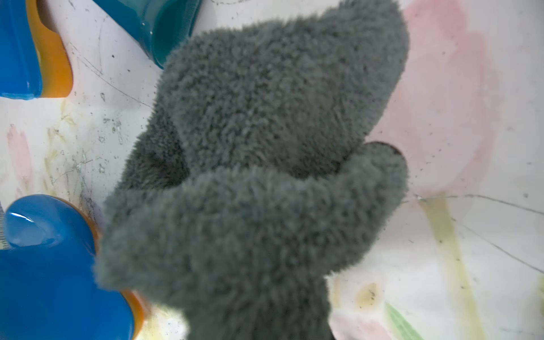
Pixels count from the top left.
Prompt: Estimate depth: the spot at 442,312. Answer in millimeters.
Response: 115 mm.

Prompt: Kindly provide the distance between the spot at 437,278 and the spot at 169,29. Answer in millimeters.
Response: 242 mm.

Prompt: which one is more distant the spot at 316,21 or the spot at 437,278
Response: The spot at 437,278.

Prompt: Compare the depth of the spot at 436,289 and the spot at 89,35. Which is farther?
Response: The spot at 89,35.

Prompt: Depth reading at the spot at 169,29? Answer in millimeters.
Response: 146 mm.

Prompt: How far from the spot at 53,175 is the spot at 89,35? Answer in millimeters.
Response: 240 mm.

